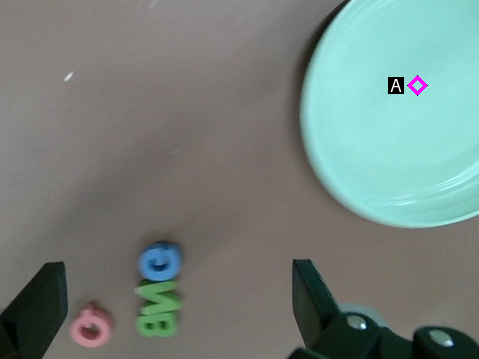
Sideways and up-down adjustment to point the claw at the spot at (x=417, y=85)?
6.8 inches right and 3.0 inches up
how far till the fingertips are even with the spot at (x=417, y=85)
5.3 inches
